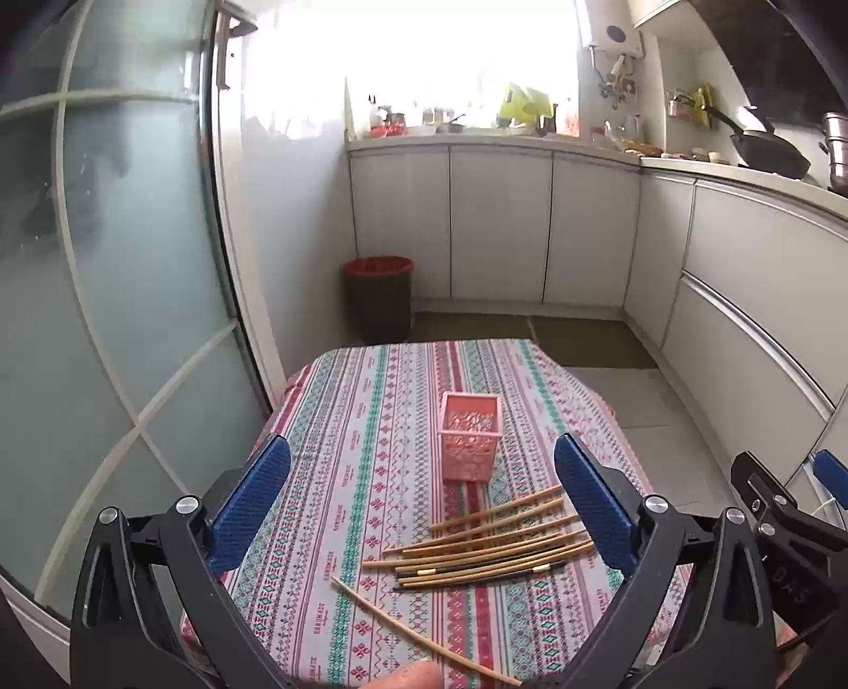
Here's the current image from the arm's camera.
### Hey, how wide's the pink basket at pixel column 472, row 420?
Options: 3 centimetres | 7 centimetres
7 centimetres

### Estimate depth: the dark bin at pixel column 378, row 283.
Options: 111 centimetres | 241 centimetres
111 centimetres

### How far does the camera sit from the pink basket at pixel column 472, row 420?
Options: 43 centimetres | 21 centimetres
43 centimetres

